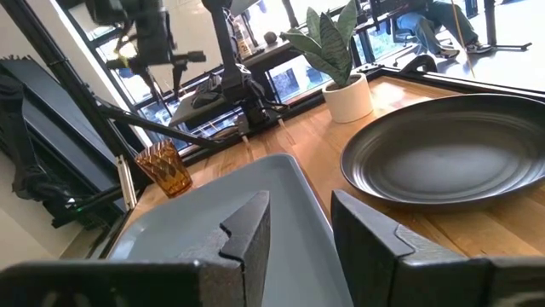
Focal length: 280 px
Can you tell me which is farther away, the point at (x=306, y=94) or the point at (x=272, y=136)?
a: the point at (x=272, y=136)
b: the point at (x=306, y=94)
b

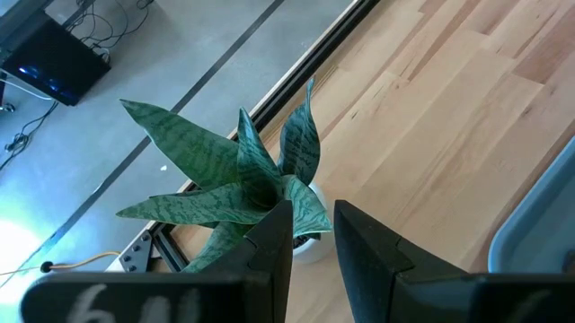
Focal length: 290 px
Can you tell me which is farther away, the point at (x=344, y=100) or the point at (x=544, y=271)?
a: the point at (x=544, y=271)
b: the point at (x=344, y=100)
b

